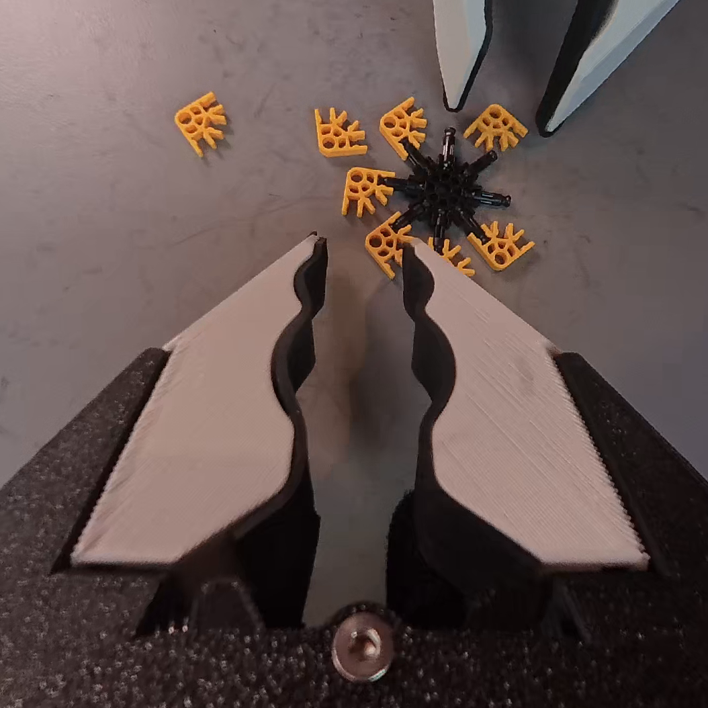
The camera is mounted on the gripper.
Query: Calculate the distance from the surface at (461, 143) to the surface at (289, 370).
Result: 0.107 meters
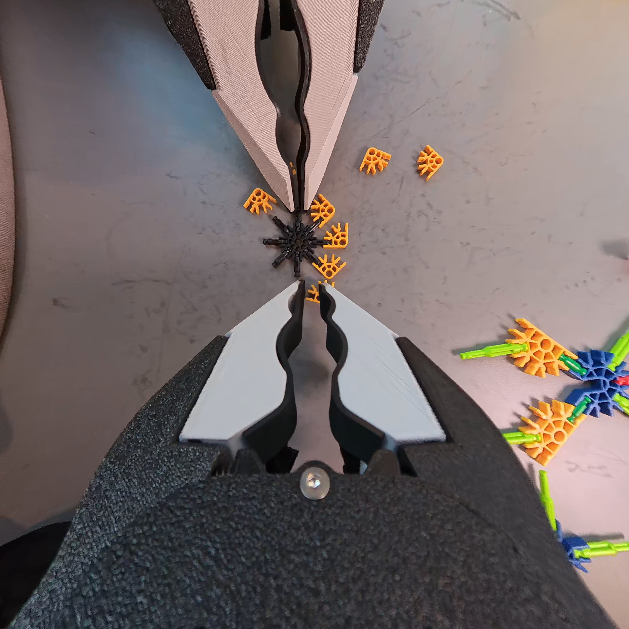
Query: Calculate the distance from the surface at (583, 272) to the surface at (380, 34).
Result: 0.189 meters
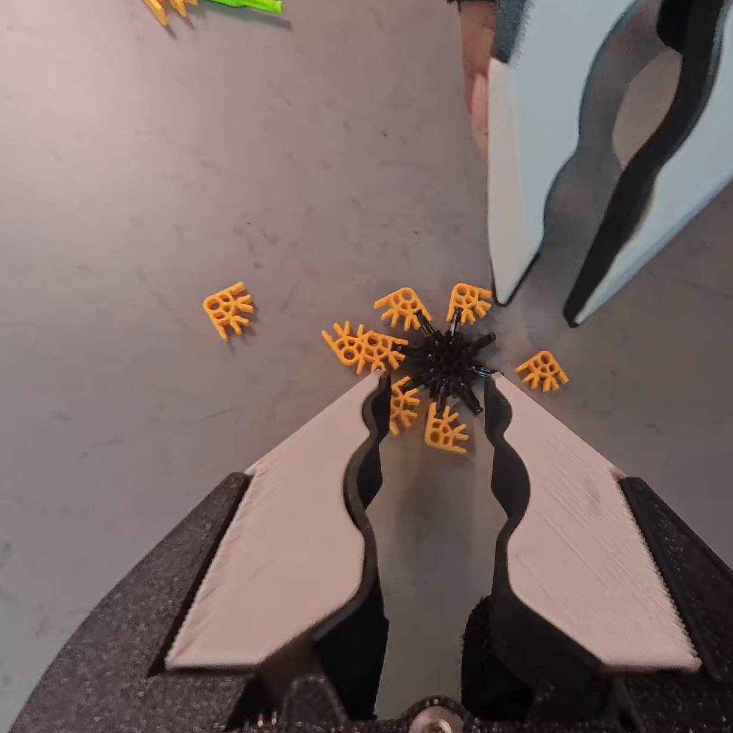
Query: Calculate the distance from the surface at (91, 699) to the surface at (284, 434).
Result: 0.103 meters
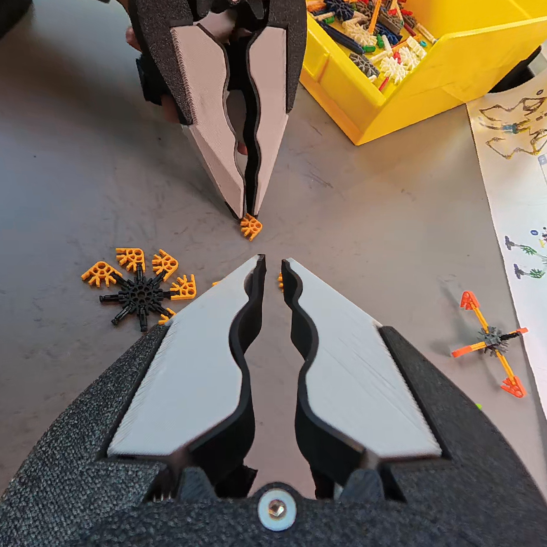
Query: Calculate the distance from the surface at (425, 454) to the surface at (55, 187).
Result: 0.227 meters
